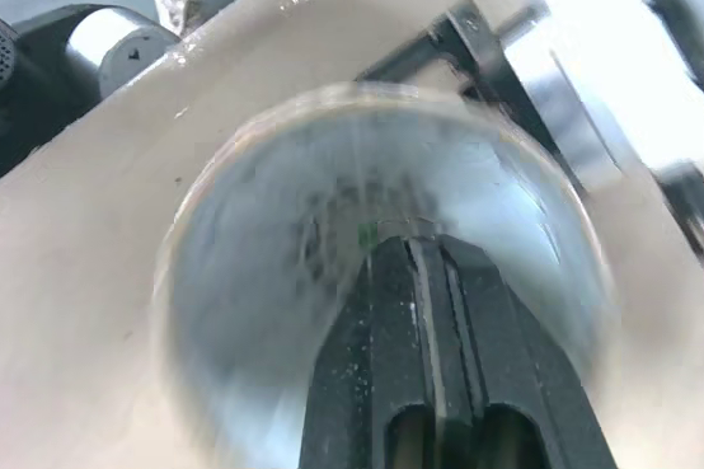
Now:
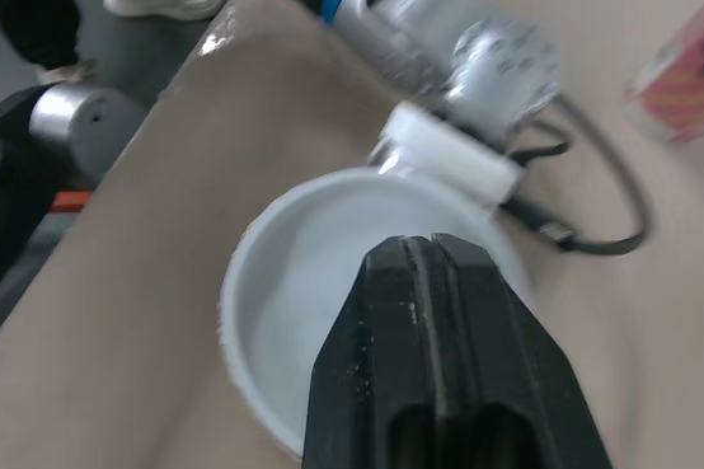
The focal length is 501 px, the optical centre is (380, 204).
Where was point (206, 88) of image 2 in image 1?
[222, 64]
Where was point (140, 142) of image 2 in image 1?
[118, 110]
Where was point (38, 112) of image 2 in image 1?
[78, 34]
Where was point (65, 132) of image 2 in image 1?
[98, 63]
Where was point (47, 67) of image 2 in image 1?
out of view
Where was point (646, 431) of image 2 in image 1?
out of view
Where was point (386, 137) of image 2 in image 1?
moved
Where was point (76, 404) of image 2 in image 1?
out of view
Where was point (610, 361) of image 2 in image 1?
out of view
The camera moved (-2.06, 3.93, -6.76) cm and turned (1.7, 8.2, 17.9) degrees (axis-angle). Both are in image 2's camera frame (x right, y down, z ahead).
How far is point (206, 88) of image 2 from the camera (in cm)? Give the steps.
In image 1: (222, 64)
Lens distortion: small
Without the rotation = (222, 64) rotated by (-1.7, -8.2, -17.9) degrees = (105, 141)
Disparity in x = 105 - 206 = -101 px
Pixels from centre = 105 - 380 = -275 px
Depth = (focal length * move right - pixels from centre * move ahead) / disparity = (501 * (-2.06) - (-275) * (-6.76)) / (-101) = (-1032.06 - 1859) / (-101) = -2891.06 / (-101) = 28.6 cm
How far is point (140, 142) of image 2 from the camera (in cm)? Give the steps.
In image 1: (118, 110)
Lens distortion: small
Without the rotation = (118, 110) rotated by (-1.7, -8.2, -17.9) degrees = (4, 221)
Disparity in x = 4 - 140 = -136 px
Pixels from centre = 4 - 380 = -376 px
Depth = (focal length * move right - pixels from centre * move ahead) / disparity = (501 * (-2.06) - (-376) * (-6.76)) / (-136) = (-1032.06 - 2541.76) / (-136) = -3573.82 / (-136) = 26.3 cm
